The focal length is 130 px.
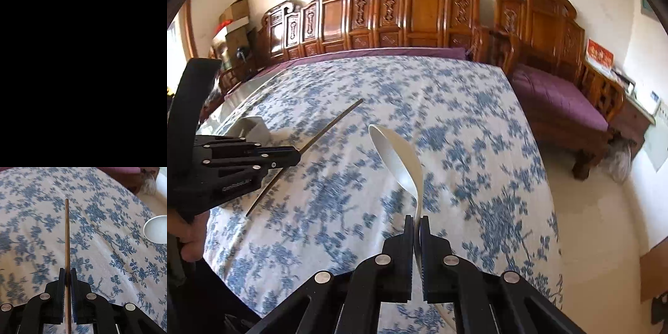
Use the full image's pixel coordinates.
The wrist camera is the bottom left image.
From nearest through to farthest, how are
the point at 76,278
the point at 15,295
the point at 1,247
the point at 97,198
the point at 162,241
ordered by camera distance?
the point at 76,278 → the point at 162,241 → the point at 15,295 → the point at 1,247 → the point at 97,198

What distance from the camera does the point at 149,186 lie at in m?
1.327

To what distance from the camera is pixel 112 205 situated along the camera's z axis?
12.99 inches

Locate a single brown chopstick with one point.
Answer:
[66, 237]

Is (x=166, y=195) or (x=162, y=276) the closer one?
(x=162, y=276)

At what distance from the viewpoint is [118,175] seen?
32.83 inches

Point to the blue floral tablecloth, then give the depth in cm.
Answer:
(7,228), 24.3 cm

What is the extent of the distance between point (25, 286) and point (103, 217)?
0.232 meters

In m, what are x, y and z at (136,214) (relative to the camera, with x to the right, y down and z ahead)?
(0.155, -0.098, 0.325)

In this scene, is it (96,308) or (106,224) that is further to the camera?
(106,224)

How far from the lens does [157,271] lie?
235 millimetres

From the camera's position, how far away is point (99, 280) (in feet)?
0.695

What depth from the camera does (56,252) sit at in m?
0.230

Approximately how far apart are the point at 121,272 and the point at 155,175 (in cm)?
172.3

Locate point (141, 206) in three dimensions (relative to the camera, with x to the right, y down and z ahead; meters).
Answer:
(0.189, -0.134, 0.352)

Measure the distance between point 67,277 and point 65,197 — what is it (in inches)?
10.87

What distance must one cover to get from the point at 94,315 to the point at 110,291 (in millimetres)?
143

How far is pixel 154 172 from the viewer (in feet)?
3.924

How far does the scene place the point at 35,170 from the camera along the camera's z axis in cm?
41.7
